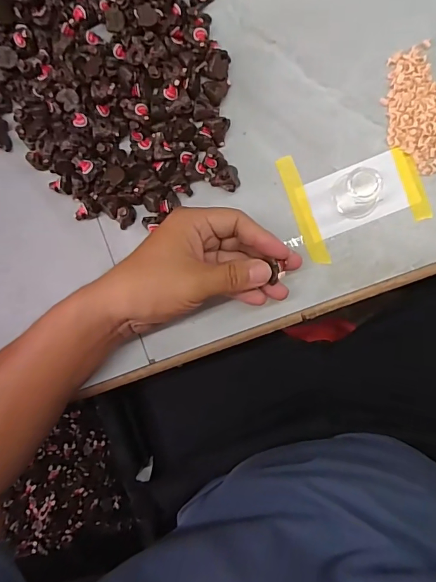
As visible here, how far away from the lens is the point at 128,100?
35.8 centimetres

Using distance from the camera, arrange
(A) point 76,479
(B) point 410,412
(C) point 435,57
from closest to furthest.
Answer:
(C) point 435,57 < (B) point 410,412 < (A) point 76,479

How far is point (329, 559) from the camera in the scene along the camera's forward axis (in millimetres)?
315

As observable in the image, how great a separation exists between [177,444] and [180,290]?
32.7 centimetres

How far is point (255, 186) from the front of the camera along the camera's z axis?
1.207ft

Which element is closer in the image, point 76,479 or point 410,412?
point 410,412

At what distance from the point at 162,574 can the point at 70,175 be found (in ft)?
1.110

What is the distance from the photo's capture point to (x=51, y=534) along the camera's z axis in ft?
2.152

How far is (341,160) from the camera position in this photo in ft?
1.179

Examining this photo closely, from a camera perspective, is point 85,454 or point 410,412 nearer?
point 410,412

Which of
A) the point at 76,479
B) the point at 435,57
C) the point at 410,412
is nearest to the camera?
the point at 435,57

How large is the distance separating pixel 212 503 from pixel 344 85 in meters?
0.415

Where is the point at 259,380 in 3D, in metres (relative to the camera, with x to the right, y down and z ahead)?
(0.054, 0.116, 0.554)

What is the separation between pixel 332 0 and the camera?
0.358 meters

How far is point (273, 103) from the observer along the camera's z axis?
14.57 inches

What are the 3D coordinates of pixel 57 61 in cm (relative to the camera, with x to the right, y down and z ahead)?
(-13.9, -19.9, 36.7)

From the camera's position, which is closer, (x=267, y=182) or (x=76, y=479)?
(x=267, y=182)

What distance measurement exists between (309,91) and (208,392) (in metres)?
0.372

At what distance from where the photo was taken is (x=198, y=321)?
375 millimetres

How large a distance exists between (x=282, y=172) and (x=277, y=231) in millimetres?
51

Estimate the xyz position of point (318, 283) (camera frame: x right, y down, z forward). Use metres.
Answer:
(0.086, -0.007, 0.364)

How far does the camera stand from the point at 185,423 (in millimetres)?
558

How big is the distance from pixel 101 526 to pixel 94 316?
0.503 m
